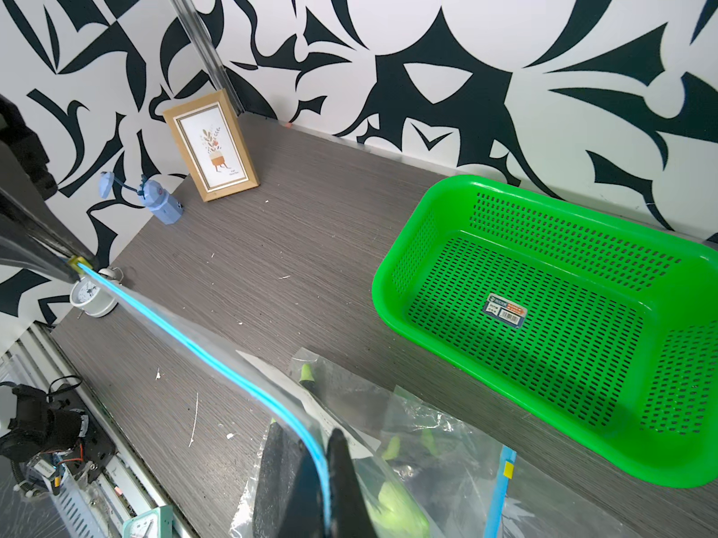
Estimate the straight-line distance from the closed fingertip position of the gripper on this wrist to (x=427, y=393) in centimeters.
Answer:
38.9

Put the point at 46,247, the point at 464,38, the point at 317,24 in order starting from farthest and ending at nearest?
the point at 317,24 → the point at 464,38 → the point at 46,247

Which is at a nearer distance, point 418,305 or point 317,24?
point 418,305

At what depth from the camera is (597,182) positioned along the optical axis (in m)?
0.505

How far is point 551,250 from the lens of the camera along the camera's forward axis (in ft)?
1.556

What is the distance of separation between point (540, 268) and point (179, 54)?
88.7 cm

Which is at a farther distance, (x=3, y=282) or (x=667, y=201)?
(x=3, y=282)

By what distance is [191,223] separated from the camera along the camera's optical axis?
68.7 centimetres

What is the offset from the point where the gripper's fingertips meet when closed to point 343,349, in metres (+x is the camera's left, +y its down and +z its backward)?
(0.020, 0.074, -0.403)

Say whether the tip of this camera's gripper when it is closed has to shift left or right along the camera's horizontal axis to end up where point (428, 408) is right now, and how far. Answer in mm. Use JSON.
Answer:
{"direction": "right", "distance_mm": 100}

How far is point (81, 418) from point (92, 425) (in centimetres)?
2.2

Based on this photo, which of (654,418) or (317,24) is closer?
(654,418)

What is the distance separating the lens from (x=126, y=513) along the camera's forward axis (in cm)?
43.4

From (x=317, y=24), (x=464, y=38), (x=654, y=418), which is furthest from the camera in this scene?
(x=317, y=24)

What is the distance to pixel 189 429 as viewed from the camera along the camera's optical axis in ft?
1.569

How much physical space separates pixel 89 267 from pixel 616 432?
538 millimetres

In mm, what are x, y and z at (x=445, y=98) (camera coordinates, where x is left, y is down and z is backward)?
(-141, -268, -528)

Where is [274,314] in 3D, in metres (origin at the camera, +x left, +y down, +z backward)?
(0.160, 0.079, -0.545)

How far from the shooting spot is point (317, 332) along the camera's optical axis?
51.8cm

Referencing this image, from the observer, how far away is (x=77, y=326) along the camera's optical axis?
610 mm

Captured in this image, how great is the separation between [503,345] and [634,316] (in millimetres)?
166

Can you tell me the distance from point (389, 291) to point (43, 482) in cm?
66.9

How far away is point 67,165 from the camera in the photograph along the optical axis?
592 mm

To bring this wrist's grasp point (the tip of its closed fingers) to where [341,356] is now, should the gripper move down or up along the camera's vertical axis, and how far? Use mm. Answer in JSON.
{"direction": "down", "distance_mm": 83}

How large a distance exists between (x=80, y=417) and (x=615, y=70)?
0.932 metres

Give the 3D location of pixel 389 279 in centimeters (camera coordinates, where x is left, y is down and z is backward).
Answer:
(-4.1, 1.4, -44.4)

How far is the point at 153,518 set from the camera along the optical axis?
40.4cm
